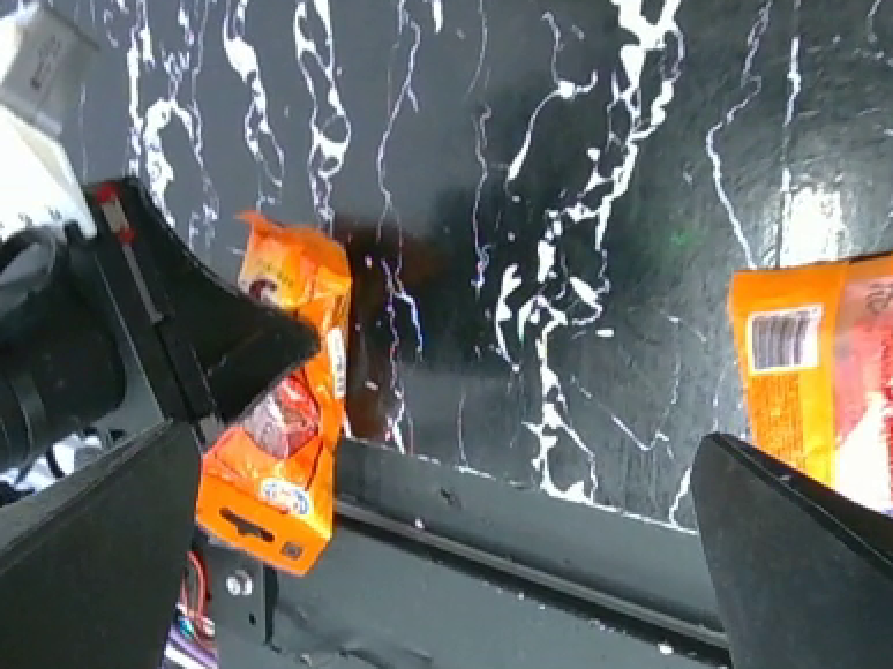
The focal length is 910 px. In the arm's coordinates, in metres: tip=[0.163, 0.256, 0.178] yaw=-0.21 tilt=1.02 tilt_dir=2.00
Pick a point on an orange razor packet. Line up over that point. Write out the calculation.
Orange razor packet: at (857, 351)
Where the gripper would land: (799, 364)
Error right in the picture ≈ 0.015 m
Error up in the picture ≈ 0.005 m
Picture right, in the arm's axes = (cos(yaw), sin(yaw)) = (cos(-0.21), sin(-0.21)) = (0.978, -0.208)
Picture up, in the arm's axes = (-sin(yaw), cos(yaw)) = (0.208, 0.978)
Move = error right * picture right + error up * picture up = 0.015 * (0.978, -0.208) + 0.005 * (0.208, 0.978) = (0.016, 0.002) m
Target = tip + move = (0.163, 0.256) + (0.016, 0.002) = (0.179, 0.258) m
Length of the move = sqrt(0.016^2 + 0.002^2) = 0.016 m
Already lined up (within 0.02 m)? 0.016 < 0.02, so yes
